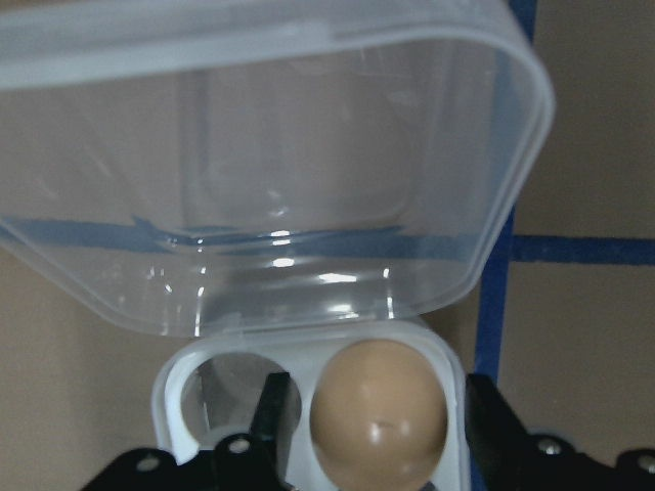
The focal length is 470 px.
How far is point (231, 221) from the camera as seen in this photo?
177 mm

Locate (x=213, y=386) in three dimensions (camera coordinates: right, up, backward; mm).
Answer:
(-46, -54, -183)

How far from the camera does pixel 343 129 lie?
0.170m

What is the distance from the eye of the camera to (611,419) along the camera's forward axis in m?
0.190

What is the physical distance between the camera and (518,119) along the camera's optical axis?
0.168 metres

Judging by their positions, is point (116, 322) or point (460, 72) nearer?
point (460, 72)

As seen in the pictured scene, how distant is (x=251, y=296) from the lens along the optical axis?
178 millimetres

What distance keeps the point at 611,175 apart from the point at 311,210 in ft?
0.364

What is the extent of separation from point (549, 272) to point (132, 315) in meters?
0.161

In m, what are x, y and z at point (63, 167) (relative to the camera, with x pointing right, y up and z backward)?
(-0.099, 0.029, -0.175)

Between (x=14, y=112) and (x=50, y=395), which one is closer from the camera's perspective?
(x=14, y=112)

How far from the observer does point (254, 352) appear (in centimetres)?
15.4

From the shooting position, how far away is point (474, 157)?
17.0cm

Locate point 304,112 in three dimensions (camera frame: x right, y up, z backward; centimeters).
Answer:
(-1.0, 4.8, -16.9)

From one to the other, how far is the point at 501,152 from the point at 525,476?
0.111m

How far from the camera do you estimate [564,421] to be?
0.191 meters

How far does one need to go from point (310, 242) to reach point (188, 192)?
49 mm

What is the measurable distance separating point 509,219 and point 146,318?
0.144m

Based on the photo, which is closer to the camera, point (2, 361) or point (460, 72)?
point (460, 72)

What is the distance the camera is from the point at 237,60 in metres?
0.165
